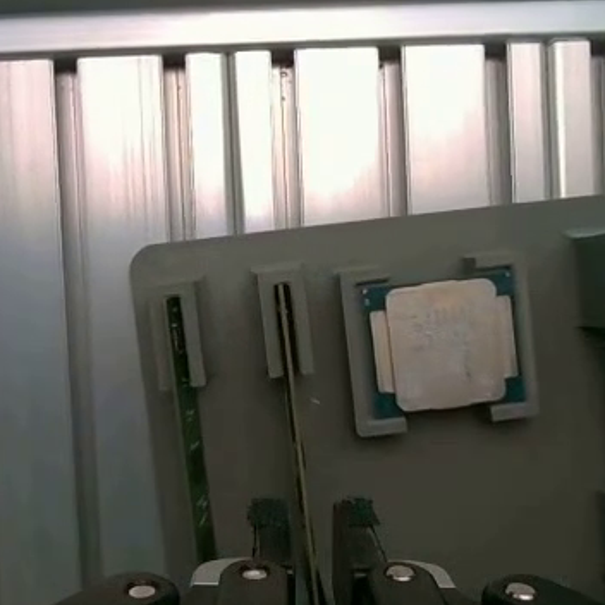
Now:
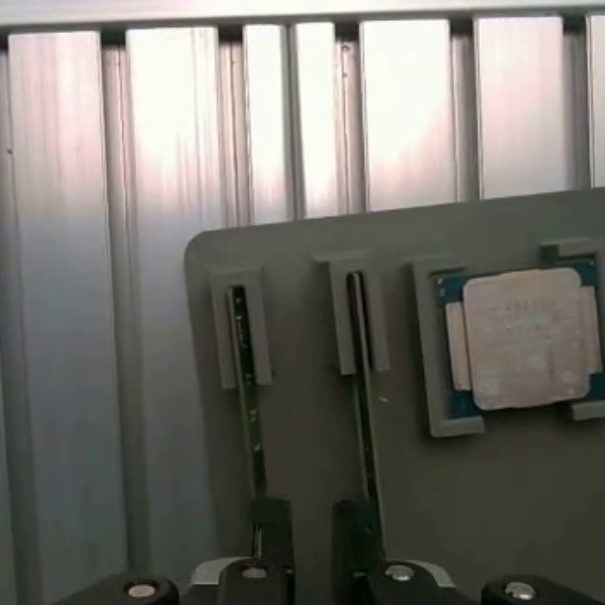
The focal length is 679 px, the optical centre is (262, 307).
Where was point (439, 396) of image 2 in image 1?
[364, 398]
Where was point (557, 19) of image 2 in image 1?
[479, 47]
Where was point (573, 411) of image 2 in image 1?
[491, 412]
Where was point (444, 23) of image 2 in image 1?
[373, 50]
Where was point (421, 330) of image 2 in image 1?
[348, 337]
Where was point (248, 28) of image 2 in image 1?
[190, 56]
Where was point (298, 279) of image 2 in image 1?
[234, 287]
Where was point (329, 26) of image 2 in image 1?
[266, 54]
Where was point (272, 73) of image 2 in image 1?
[213, 97]
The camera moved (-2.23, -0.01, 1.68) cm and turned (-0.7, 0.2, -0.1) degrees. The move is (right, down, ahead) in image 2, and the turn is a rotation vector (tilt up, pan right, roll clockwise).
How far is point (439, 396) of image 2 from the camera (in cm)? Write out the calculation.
In image 1: (364, 398)
Lens distortion: small
With the camera's turn undone = (364, 398) rotated by (0.7, -0.2, 0.1) degrees = (361, 390)
Disparity in x = 361 - 439 = -78 px
Pixels from centre = 361 - 262 = 99 px
Depth = (focal length * move right - pixels from centre * move ahead) / disparity = (679 * (-2.23) - 99 * 1.68) / (-78) = (-1514.17 - 166.32) / (-78) = -1680.49 / (-78) = 21.5 cm
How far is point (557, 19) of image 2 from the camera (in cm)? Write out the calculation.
In image 1: (479, 47)
Lens distortion: small
With the camera's turn undone = (479, 47) rotated by (0.7, -0.2, 0.1) degrees = (478, 38)
Disparity in x = 478 - 557 = -79 px
Pixels from centre = 478 - 262 = 216 px
Depth = (focal length * move right - pixels from centre * move ahead) / disparity = (679 * (-2.23) - 216 * 1.68) / (-79) = (-1514.17 - 362.88) / (-79) = -1877.05 / (-79) = 23.8 cm
